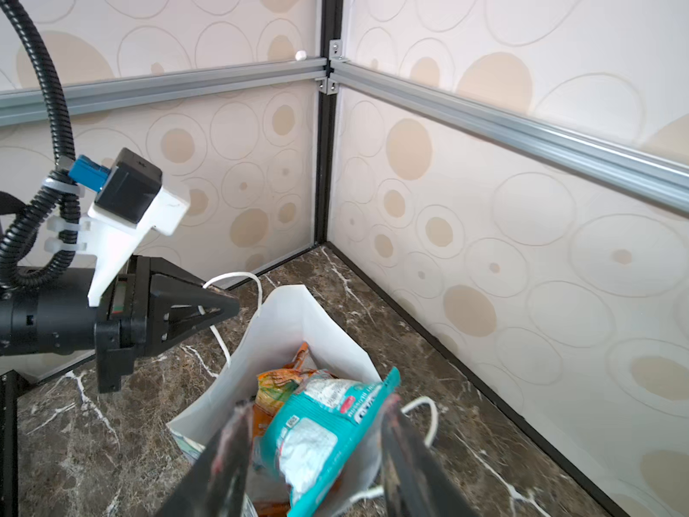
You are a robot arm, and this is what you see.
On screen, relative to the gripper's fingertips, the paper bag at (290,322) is higher.
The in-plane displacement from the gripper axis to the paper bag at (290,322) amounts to 33 millimetres left and 157 millimetres down.
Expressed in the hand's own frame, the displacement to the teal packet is 6 millimetres right, 158 millimetres down and 112 millimetres forward.
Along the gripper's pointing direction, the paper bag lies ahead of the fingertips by 247 millimetres.
